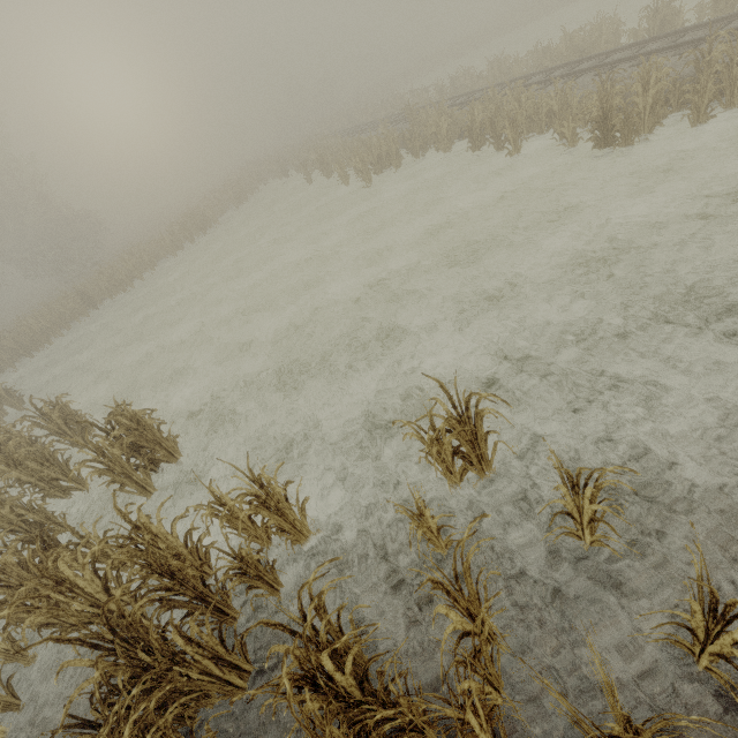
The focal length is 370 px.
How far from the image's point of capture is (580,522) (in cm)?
355

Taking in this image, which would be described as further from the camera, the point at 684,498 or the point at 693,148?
the point at 693,148

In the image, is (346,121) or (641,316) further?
(346,121)

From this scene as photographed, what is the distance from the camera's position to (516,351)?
635 cm

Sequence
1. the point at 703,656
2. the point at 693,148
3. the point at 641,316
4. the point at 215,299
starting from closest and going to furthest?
the point at 703,656
the point at 641,316
the point at 693,148
the point at 215,299

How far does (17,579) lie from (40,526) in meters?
2.26

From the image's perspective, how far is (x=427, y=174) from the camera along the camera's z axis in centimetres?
1653

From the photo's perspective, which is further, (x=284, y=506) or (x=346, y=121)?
(x=346, y=121)

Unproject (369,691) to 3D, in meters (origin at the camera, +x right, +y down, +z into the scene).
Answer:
(0.00, 2.77, 3.17)

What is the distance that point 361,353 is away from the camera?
8328 millimetres

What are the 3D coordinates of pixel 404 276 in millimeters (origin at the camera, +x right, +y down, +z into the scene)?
(980, -2586, 10281)

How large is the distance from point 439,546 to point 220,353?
375 inches

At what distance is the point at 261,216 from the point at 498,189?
1814 cm

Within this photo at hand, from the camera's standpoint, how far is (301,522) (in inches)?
195

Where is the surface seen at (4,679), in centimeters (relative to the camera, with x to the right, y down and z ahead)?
(-562, 479, 568)

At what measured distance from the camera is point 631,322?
5.76 metres

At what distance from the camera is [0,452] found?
9062 millimetres

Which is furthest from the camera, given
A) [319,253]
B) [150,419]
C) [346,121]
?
[346,121]

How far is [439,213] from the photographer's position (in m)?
12.6

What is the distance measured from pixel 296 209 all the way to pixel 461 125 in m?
10.3

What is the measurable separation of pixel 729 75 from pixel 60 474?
61.0 feet
